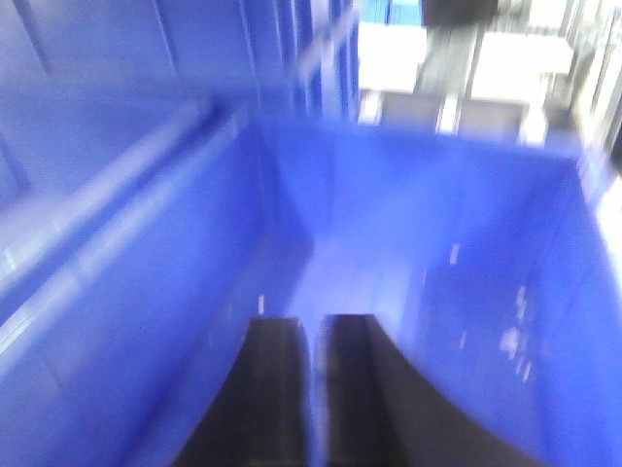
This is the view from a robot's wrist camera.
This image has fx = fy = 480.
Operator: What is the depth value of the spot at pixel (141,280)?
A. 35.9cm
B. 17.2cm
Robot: A
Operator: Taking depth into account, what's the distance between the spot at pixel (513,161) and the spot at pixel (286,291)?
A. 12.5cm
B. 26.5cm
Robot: B
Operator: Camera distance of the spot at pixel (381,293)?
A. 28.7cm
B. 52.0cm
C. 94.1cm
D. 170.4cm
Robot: B
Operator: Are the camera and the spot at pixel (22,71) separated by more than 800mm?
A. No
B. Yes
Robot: A
